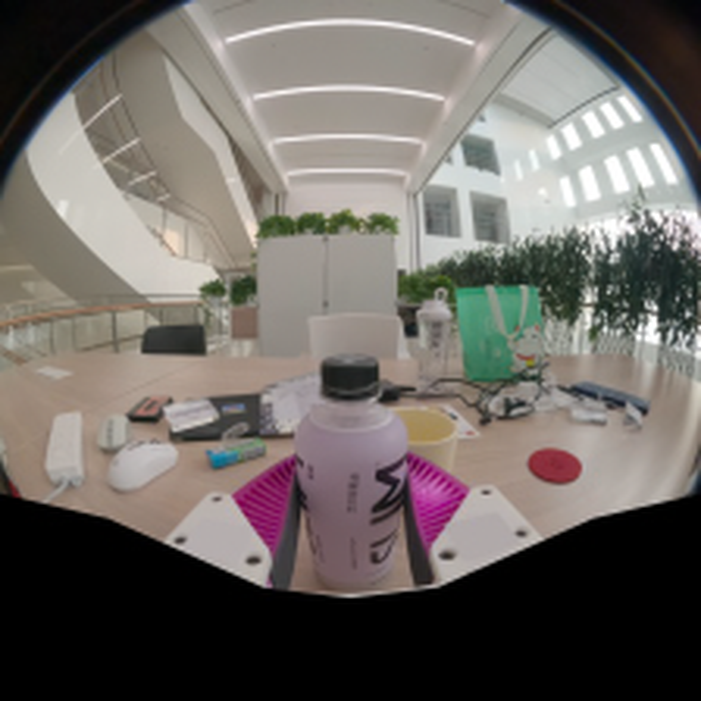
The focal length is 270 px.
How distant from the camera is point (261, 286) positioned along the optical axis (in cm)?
293.9

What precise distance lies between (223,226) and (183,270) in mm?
2110

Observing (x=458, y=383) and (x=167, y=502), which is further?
(x=458, y=383)

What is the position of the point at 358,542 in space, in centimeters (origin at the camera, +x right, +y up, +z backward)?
(0.3, -9.2, -10.6)

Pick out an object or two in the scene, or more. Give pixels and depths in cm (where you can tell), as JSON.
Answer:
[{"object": "table", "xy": [64, 402]}, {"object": "bottle", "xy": [348, 477], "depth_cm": 9.9}, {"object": "red round disc", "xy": [555, 467], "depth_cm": 25.5}, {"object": "translucent green cup-like container", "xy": [492, 330], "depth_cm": 64.3}]

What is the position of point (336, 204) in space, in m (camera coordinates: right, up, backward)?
(-0.458, 4.166, -7.138)

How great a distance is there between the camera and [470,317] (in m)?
0.67

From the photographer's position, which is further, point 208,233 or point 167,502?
point 208,233

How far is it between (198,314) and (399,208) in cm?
597.9

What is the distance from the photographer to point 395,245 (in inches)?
114.27

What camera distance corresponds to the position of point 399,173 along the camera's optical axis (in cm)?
660.6

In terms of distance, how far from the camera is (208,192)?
177.21 inches

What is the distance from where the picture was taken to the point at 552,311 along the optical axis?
7.950ft

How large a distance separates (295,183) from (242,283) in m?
5.88

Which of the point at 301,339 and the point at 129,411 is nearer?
the point at 129,411

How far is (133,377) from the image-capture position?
2.201 ft

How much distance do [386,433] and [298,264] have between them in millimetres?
3037

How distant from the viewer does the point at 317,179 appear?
703.5 centimetres
